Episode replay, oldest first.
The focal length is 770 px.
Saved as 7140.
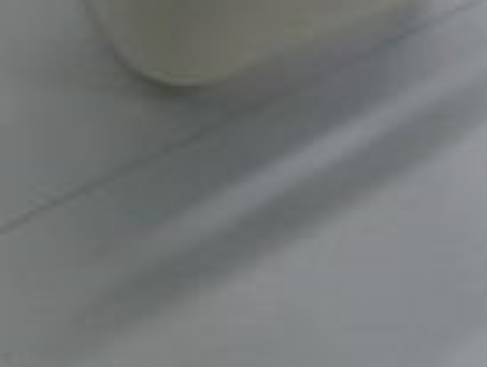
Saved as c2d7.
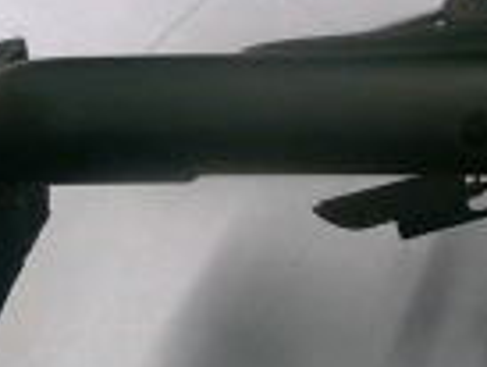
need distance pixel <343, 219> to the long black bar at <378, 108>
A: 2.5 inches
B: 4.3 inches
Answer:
B
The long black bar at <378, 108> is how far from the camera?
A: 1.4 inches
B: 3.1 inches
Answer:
B
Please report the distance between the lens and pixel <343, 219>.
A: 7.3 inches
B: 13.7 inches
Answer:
A
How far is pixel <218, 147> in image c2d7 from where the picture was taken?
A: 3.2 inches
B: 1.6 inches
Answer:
A
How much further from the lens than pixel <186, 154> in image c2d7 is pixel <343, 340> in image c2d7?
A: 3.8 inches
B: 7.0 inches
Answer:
B
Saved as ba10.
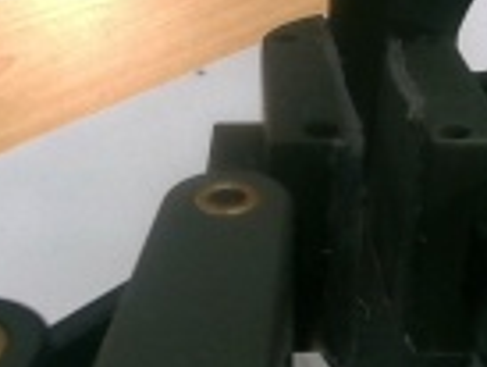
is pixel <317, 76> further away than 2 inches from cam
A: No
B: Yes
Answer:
B
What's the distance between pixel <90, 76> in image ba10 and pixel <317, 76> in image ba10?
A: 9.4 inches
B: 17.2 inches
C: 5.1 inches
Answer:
A
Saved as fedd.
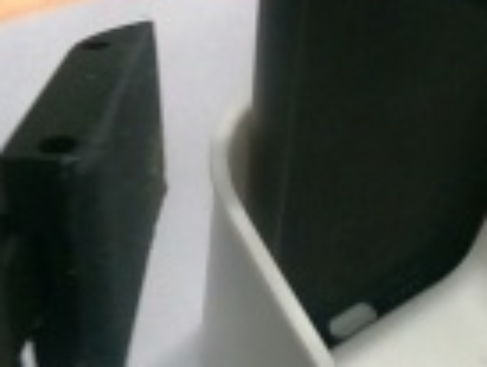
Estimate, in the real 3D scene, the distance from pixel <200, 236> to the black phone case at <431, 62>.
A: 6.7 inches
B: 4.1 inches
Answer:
B
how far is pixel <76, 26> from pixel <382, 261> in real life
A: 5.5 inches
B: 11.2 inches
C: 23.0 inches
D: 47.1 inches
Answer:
A
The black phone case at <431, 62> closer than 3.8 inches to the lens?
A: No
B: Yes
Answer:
A
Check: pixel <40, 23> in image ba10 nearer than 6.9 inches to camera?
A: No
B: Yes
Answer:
A
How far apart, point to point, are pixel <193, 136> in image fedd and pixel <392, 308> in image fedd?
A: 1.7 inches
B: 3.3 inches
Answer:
B
